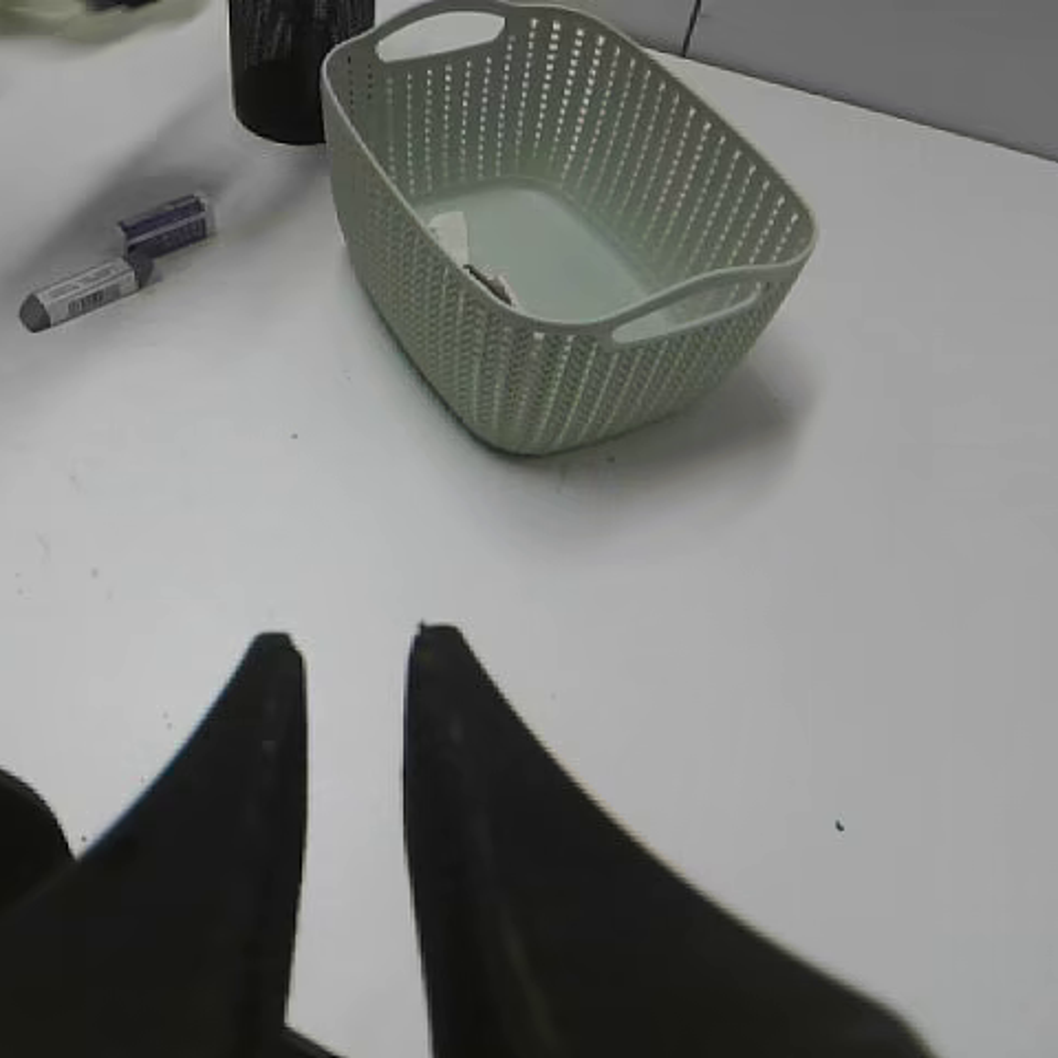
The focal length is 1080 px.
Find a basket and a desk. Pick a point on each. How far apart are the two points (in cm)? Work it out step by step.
Basket: at (545, 375), depth ≈ 39.5 cm
Desk: at (721, 640), depth ≈ 39.9 cm
Difference in the image plane ≈ 11.7 cm
Depth difference = 39.9 - 39.5 = 0.4 cm
Straight-line distance = √(difference in the image plane² + depth difference²) = √(11.7² + 0.4²) = 11.7 cm
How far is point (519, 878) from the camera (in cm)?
7.3
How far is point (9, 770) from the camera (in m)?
0.359
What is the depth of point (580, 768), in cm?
36.5
